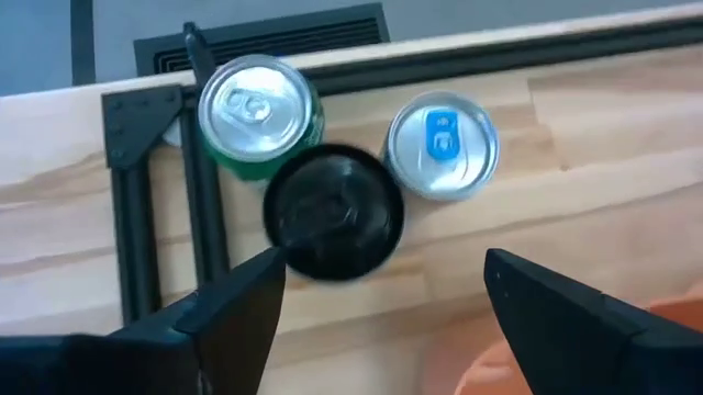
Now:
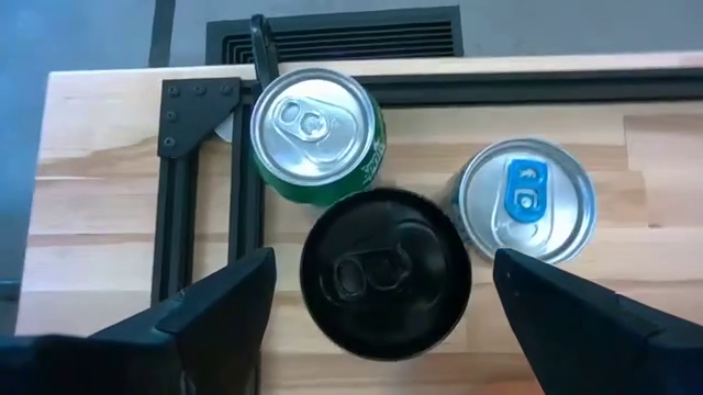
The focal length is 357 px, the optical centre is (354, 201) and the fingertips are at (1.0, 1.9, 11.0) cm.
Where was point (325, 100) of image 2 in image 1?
[264, 85]
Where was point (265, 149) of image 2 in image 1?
[216, 134]
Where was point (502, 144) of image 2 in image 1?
[418, 99]
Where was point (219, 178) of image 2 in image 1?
[173, 182]
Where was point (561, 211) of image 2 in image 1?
[473, 147]
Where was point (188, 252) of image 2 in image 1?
[152, 259]
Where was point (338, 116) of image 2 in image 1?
[278, 98]
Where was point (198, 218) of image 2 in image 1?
[157, 224]
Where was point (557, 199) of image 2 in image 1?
[468, 138]
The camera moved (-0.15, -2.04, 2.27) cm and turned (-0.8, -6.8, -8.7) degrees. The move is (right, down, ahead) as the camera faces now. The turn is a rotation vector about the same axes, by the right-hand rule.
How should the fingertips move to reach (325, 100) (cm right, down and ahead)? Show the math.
Match in image 1: (264, 85)
Lens distortion: small
Without the rotation = (264, 85) rotated by (0.8, 6.8, 8.7) degrees = (326, 73)
Parallax in y = 73 − 100 = -27 px
Pixels from centre = 73 − 201 = -128 px
Depth = (focal length × move down − pixels from centre × move ahead) / parallax = (357 × (-2.04) − (-128) × 2.27) / (-27) = (-728.28 − (-290.56)) / (-27) = -437.72 / (-27) = 16.2 cm
Right of the camera = (x − centre x) × depth / focal length = (325 − 354) × 16.2 / 357 = -1.3 cm
Down from the camera = (y − centre y) × depth / focal length = (100 − 201) × 16.2 / 357 = -4.6 cm
Offset = (right, down, depth) − fingertips = (-1.3, -4.6, 16.2) − (1.0, 1.9, 11.0) = (-2.3, -6.5, 5.2) cm
Between the fingers? no
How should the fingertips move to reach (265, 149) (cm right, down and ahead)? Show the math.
Match in image 1: (216, 134)
Lens distortion: small
Without the rotation = (216, 134) rotated by (0.8, 6.8, 8.7) degrees = (274, 115)
Parallax in y = 115 − 149 = -34 px
Pixels from centre = 115 − 201 = -86 px
Depth = (focal length × move down − pixels from centre × move ahead) / parallax = (357 × (-2.04) − (-86) × 2.27) / (-34) = (-728.28 − (-195.22)) / (-34) = -533.06 / (-34) = 15.7 cm
Right of the camera = (x − centre x) × depth / focal length = (265 − 354) × 15.7 / 357 = -3.9 cm
Down from the camera = (y − centre y) × depth / focal length = (149 − 201) × 15.7 / 357 = -2.3 cm
Offset = (right, down, depth) − fingertips = (-3.9, -2.3, 15.7) − (1.0, 1.9, 11.0) = (-4.9, -4.2, 4.7) cm
Between the fingers? no
